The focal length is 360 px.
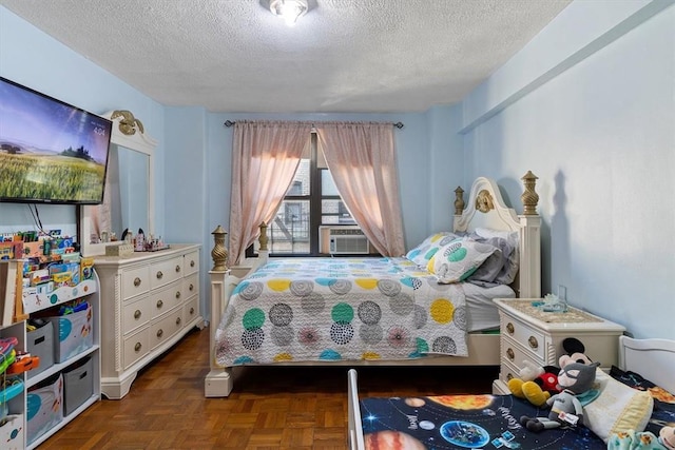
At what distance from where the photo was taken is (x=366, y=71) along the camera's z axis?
2922mm

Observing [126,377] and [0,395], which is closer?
[0,395]

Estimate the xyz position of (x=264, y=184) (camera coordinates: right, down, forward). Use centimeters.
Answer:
(-82, -45, 400)

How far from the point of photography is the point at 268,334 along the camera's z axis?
91.7 inches

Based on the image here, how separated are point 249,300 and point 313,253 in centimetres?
196

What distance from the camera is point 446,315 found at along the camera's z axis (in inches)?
93.0

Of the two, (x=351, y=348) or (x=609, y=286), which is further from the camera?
(x=351, y=348)

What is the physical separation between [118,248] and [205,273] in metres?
1.37

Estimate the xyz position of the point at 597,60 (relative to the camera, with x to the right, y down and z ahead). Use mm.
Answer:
(1412, -894, 1953)

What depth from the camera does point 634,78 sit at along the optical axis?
1.70m

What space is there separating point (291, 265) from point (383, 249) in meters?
1.24

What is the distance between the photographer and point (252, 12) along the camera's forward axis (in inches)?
81.8

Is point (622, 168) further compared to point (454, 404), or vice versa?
point (622, 168)

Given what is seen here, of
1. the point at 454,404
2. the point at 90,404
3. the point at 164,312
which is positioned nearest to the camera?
the point at 454,404

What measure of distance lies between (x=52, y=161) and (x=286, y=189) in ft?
7.15

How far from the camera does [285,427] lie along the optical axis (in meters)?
2.02

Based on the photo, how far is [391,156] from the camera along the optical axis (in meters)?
4.05

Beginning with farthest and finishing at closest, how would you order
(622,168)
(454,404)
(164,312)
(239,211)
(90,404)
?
(239,211), (164,312), (90,404), (622,168), (454,404)

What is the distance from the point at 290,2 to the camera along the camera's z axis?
6.38ft

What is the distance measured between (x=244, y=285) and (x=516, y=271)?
1861mm

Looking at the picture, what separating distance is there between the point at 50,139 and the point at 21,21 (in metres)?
0.73

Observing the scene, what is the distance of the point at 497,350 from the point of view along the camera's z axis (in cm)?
239

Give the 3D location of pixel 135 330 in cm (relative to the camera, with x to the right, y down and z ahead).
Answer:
(-145, 76, 259)
